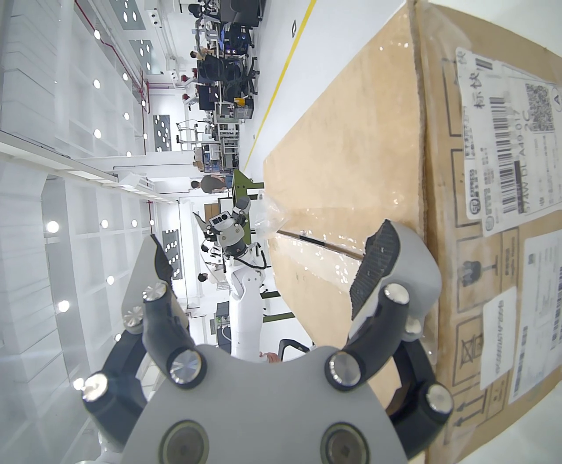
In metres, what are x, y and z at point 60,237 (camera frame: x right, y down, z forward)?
(-4.164, 0.266, 3.875)

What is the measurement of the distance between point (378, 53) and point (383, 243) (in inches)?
3.54

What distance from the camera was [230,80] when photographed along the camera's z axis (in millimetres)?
3187

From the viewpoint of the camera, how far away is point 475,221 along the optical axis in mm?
84

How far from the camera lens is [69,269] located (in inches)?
153.72

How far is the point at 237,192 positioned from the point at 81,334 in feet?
17.32

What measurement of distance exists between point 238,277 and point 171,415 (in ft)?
1.72

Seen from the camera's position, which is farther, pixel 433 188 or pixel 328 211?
pixel 328 211

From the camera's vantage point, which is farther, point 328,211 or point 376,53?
point 328,211

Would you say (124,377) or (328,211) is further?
(328,211)

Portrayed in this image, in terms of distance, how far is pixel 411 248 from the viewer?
0.08 metres

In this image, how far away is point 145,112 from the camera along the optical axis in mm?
5612

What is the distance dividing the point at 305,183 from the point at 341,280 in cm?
9.3

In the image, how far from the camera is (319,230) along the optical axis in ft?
0.60

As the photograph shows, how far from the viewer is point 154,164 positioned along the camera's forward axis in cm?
489.9

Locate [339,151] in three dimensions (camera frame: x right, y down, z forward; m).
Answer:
(0.045, -0.048, 0.138)

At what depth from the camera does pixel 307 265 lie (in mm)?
220

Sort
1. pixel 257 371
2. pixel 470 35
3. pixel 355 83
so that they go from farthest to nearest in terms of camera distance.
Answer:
1. pixel 355 83
2. pixel 470 35
3. pixel 257 371

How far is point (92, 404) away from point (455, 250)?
0.451 feet

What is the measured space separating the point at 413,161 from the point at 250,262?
0.50m

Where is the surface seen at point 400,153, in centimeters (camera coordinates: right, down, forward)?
(5.8, -3.2, 9.2)

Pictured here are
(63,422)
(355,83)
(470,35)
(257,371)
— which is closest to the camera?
(257,371)

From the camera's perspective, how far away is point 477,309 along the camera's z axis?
0.09m
